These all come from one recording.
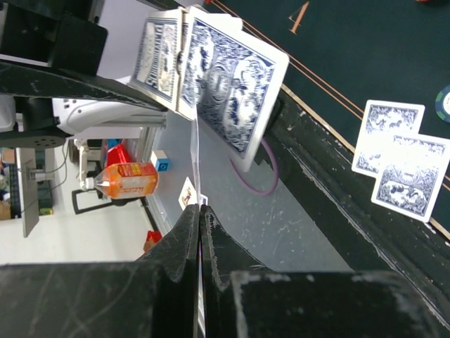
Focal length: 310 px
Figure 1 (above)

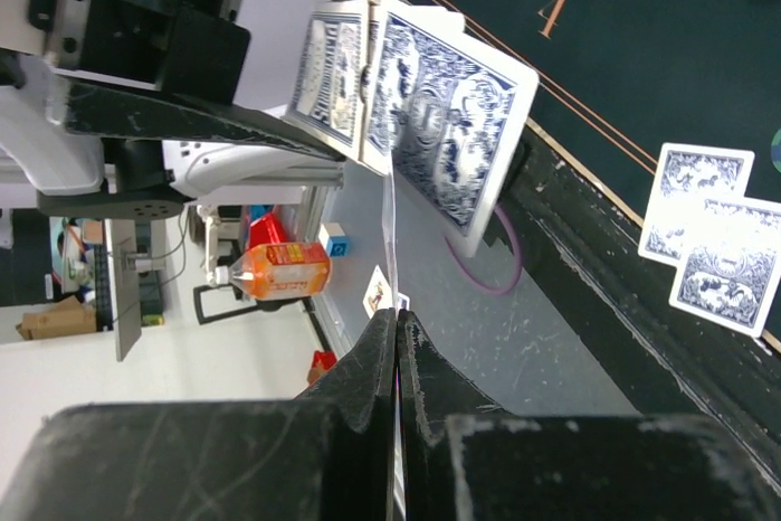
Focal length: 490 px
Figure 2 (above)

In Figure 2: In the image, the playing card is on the right.
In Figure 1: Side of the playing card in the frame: right.
